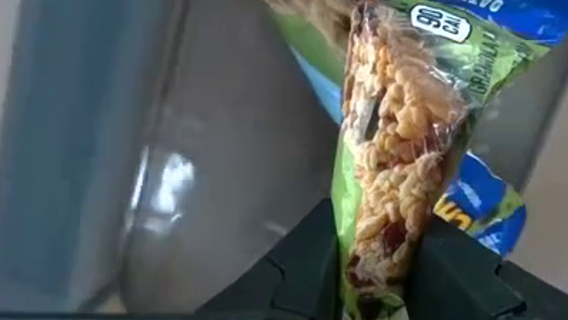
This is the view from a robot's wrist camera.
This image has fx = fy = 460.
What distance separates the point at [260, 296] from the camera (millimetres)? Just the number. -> 63
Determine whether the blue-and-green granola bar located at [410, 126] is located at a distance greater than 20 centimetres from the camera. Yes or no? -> No.
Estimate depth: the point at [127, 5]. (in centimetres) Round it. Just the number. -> 17
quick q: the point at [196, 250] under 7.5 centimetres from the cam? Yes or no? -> No.
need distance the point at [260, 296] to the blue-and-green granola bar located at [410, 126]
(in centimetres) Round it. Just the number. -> 4
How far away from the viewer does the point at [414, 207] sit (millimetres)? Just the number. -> 77
